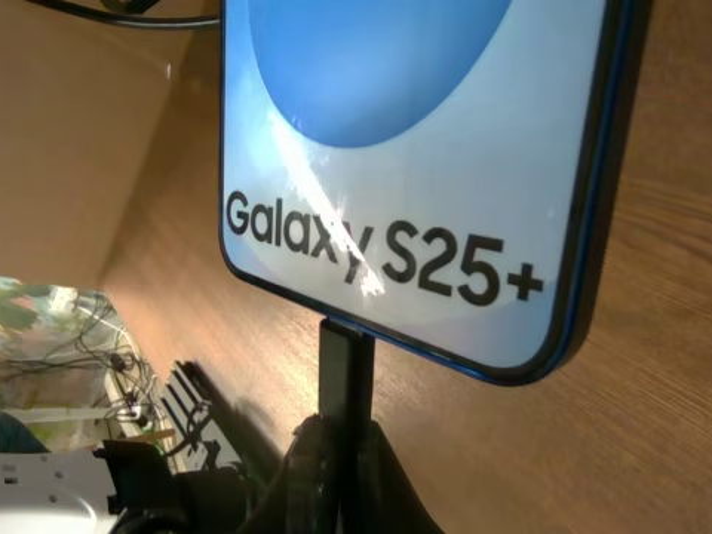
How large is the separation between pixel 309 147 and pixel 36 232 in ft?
2.755

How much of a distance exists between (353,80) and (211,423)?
488 millimetres

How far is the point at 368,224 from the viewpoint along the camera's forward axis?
0.073 metres

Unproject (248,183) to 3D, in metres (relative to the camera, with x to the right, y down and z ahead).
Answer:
(-0.021, -0.016, 0.093)

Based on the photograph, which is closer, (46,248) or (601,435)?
(601,435)

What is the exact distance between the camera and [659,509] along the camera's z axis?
0.858 ft

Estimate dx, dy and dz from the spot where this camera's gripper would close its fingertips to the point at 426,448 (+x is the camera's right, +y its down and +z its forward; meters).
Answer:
(0.054, 0.101, 0.265)

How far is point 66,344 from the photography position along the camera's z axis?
97.08 inches

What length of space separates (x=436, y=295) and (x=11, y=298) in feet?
9.008

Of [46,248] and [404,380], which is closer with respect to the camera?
[404,380]

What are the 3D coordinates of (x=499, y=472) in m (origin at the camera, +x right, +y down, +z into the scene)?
(0.096, 0.137, 0.322)

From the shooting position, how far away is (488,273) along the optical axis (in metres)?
0.060

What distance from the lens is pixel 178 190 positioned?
0.699 meters

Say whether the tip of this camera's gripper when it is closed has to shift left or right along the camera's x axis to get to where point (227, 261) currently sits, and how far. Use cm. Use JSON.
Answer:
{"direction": "left", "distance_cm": 2.6}

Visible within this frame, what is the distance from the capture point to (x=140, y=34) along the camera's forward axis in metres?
0.726

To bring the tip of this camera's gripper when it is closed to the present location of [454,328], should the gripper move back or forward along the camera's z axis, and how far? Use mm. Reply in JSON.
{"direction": "back", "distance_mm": 30}

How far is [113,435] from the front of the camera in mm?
2506

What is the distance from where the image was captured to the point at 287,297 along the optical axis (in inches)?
3.53

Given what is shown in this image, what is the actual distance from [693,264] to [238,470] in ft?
1.309

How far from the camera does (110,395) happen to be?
102.40 inches

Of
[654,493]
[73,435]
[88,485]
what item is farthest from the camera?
[73,435]

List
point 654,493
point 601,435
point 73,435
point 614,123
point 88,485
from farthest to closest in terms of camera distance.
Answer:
point 73,435 → point 88,485 → point 601,435 → point 654,493 → point 614,123

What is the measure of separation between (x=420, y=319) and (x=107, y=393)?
9.847ft

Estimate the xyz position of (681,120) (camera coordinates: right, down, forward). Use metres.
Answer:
(0.196, -0.088, 0.290)

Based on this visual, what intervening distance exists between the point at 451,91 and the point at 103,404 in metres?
2.997

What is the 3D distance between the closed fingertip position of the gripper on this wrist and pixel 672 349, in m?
0.252

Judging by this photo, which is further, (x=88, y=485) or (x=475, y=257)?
(x=88, y=485)
